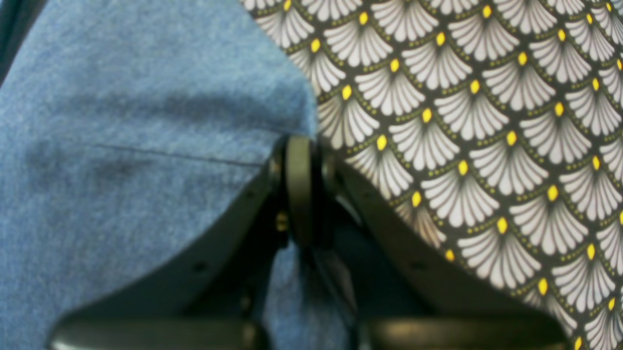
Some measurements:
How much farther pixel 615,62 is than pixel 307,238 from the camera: 3 cm.
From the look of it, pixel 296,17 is 13 cm from the camera.
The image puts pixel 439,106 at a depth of 12 cm.
